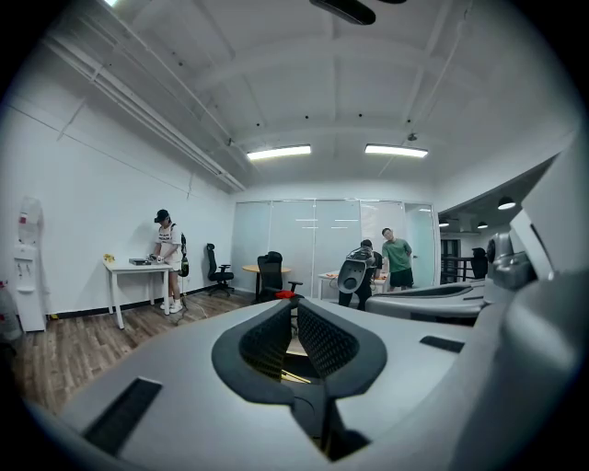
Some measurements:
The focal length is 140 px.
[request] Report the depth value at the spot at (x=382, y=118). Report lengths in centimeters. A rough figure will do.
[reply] 209 centimeters
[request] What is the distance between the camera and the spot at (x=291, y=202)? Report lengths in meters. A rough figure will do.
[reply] 3.38 meters
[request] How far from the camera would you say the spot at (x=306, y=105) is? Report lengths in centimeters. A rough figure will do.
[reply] 207 centimeters
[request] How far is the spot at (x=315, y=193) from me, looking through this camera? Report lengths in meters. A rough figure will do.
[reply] 3.31 meters
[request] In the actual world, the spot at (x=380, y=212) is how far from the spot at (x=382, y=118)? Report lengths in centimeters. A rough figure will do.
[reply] 208 centimeters
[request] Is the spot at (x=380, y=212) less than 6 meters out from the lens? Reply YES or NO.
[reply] YES
